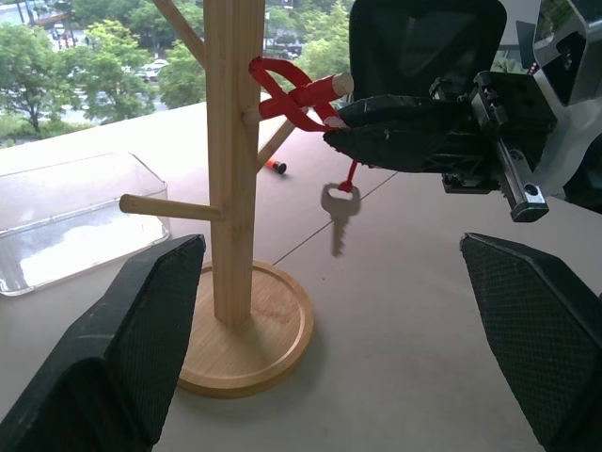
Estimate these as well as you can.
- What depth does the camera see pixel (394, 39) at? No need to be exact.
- Roughly 0.93 metres.
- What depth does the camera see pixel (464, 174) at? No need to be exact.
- Roughly 0.21 metres.
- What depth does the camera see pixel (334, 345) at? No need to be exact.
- Roughly 0.30 metres.
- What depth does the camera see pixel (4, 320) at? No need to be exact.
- Roughly 0.29 metres.
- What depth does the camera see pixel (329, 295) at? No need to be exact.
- Roughly 0.35 metres.
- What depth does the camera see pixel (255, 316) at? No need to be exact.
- Roughly 0.30 metres.
